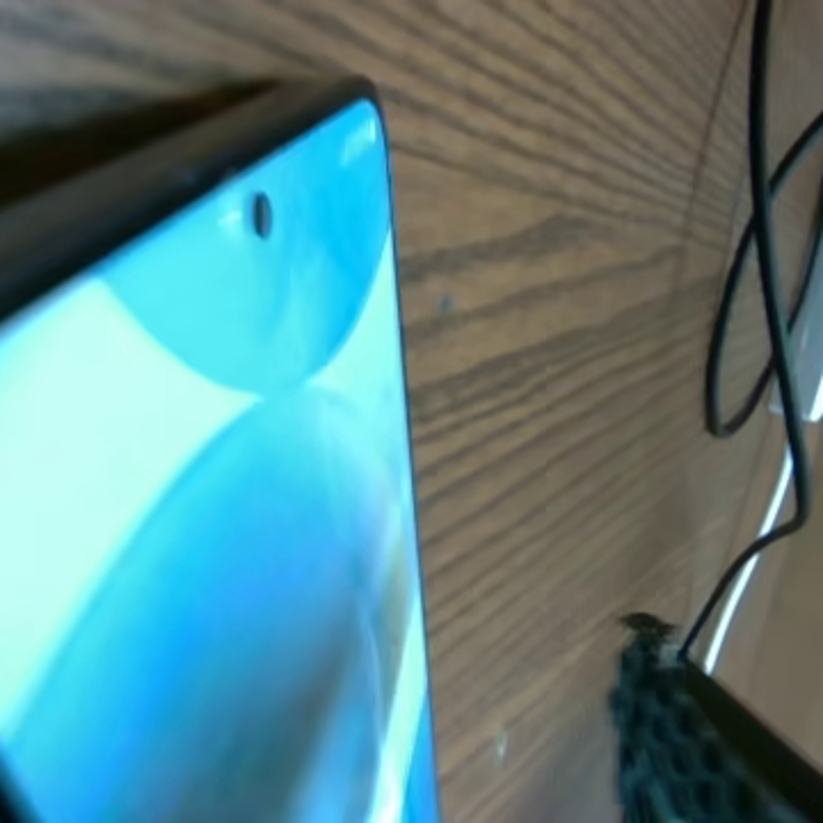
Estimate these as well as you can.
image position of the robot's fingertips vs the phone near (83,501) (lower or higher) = Lower.
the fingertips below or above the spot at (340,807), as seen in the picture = Above.
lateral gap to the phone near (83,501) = Left by 23 mm.
